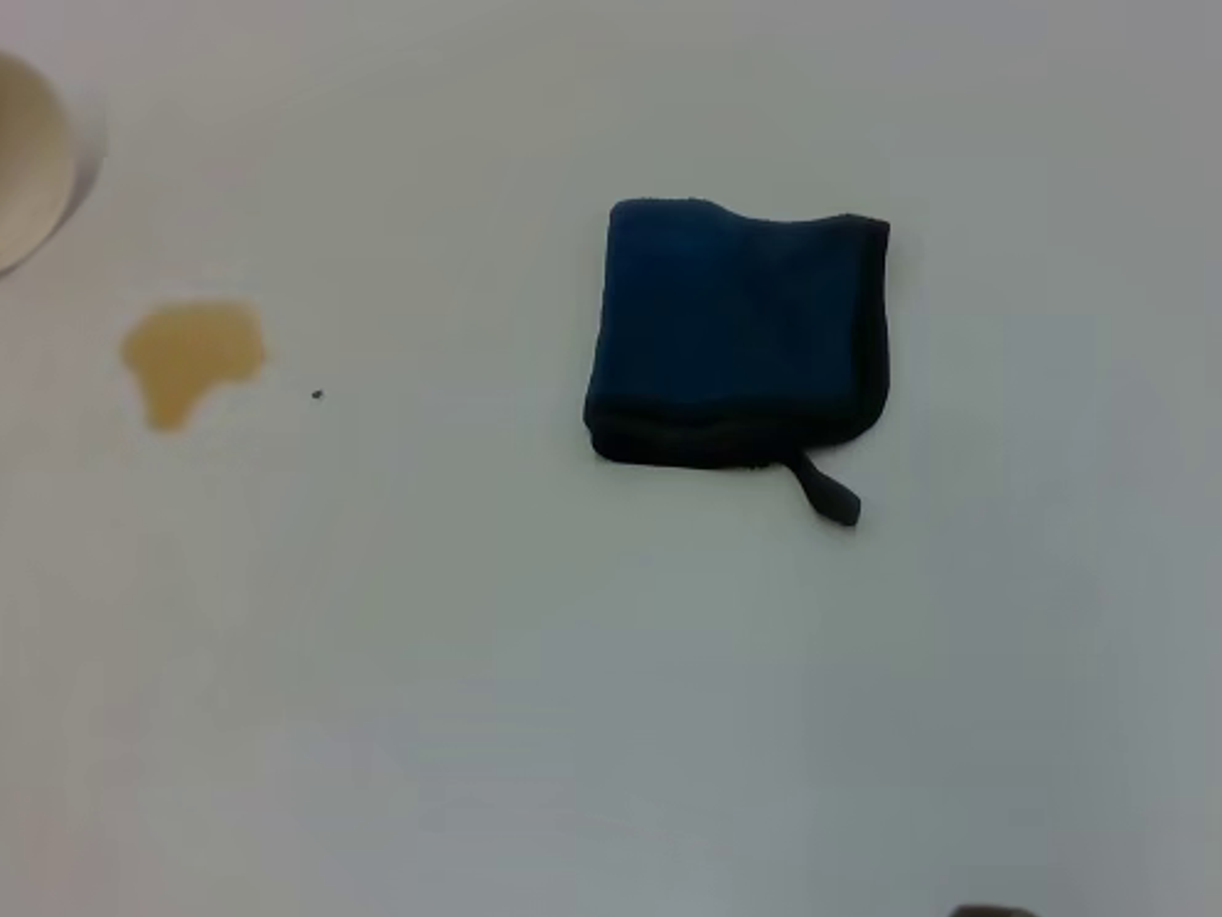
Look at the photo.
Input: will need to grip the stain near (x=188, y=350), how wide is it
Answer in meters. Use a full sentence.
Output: Side to side, the width of the stain near (x=188, y=350) is about 0.052 m.
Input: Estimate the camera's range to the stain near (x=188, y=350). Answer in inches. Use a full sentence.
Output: Looking through the camera, the stain near (x=188, y=350) is about 23.0 in away.
